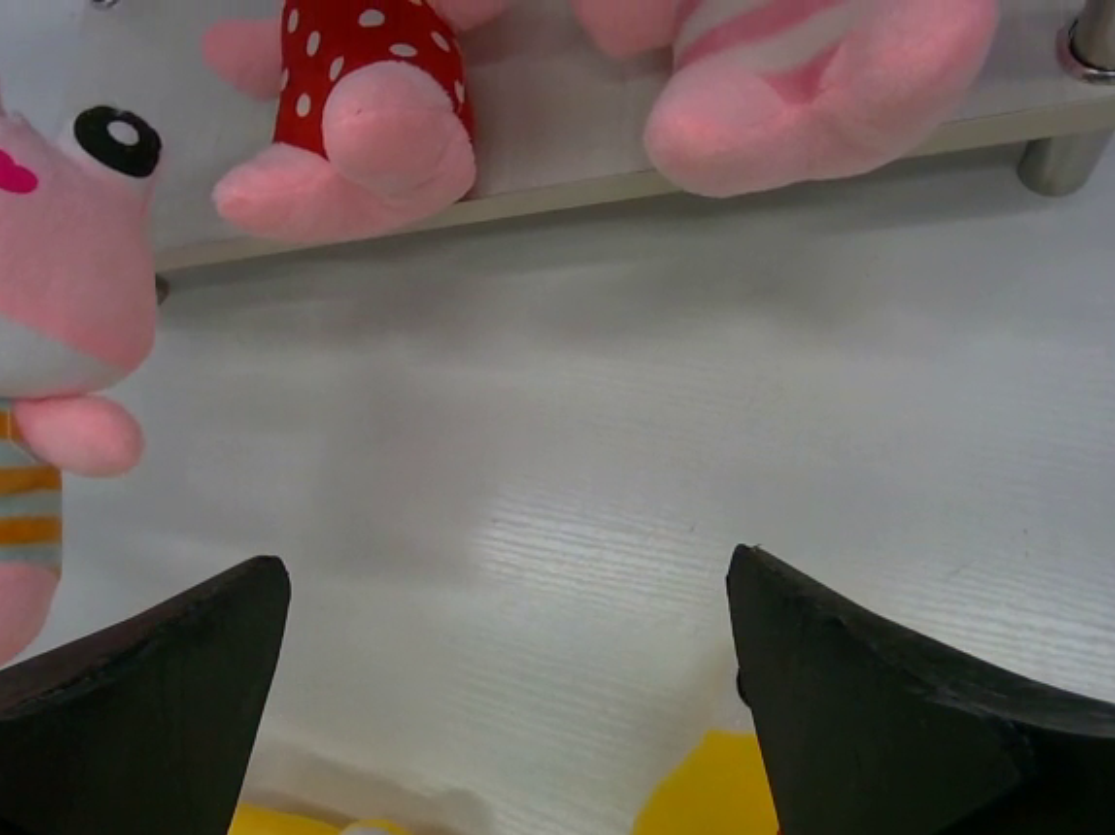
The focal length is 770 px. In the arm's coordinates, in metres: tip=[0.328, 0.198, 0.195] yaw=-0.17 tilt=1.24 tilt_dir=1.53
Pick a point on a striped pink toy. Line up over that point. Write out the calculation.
Striped pink toy: at (789, 92)
Where the gripper would land: (670, 658)
Error right in the image: about 0.068 m
Error up in the image: about 0.136 m
Image right, in the arm's axes = (cos(yaw), sin(yaw)) = (cos(-0.17), sin(-0.17)) = (0.986, -0.169)
Image up, in the arm's axes = (-sin(yaw), cos(yaw)) = (0.169, 0.986)
Move = error right * image right + error up * image up = 0.068 * (0.986, -0.169) + 0.136 * (0.169, 0.986) = (0.090, 0.123) m
Target = tip + move = (0.328, 0.198) + (0.090, 0.123) = (0.418, 0.321) m
Length of the move = sqrt(0.090^2 + 0.123^2) = 0.152 m
Lined up before the move (within 0.02 m)? 0.152 >= 0.02, so no
